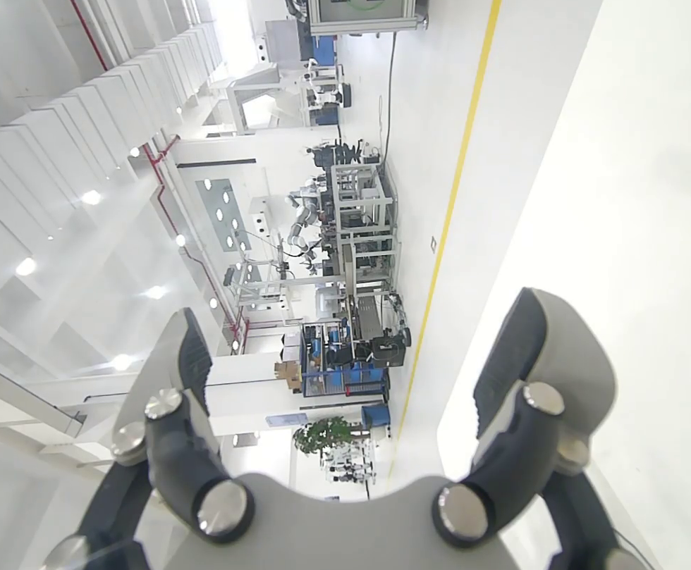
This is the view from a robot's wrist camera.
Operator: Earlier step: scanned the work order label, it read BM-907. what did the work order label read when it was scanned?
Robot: BM-907
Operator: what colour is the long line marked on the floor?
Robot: Yellow
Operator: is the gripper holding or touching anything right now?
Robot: No, it's open and empty
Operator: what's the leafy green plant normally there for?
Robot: It's normally used as decoration to make the space look nicer.
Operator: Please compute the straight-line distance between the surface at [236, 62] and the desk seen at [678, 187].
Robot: 11.87 meters
